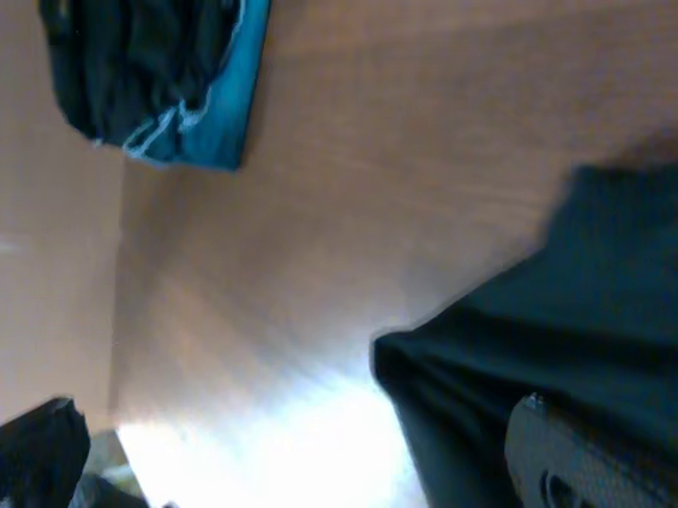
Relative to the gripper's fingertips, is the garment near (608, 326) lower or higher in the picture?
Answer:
higher
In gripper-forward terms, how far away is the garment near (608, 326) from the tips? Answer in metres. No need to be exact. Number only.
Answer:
0.09
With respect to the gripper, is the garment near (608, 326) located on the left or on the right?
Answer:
right
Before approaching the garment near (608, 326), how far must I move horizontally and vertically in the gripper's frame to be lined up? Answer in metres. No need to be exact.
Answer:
0.13 right, 0.04 down
